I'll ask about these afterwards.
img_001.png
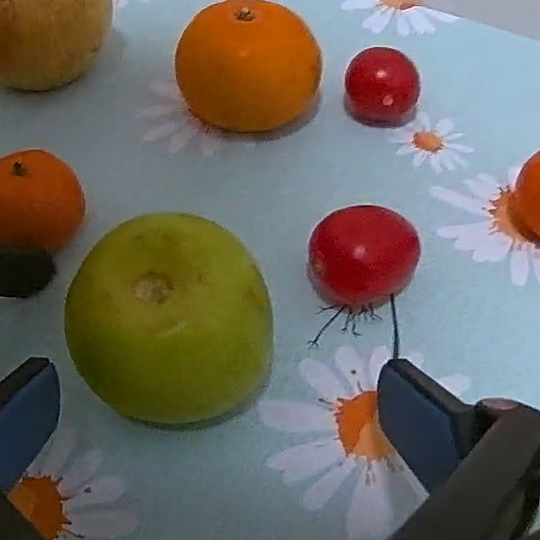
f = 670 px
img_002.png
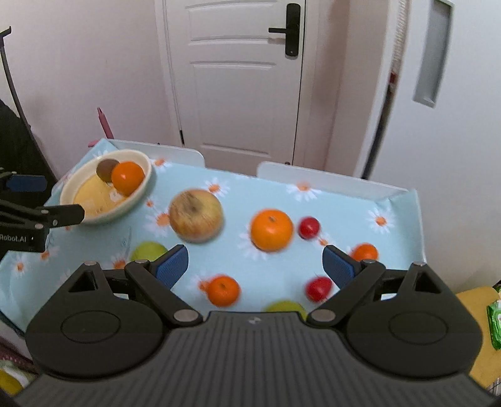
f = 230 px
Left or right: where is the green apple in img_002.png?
left
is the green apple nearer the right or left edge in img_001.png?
left
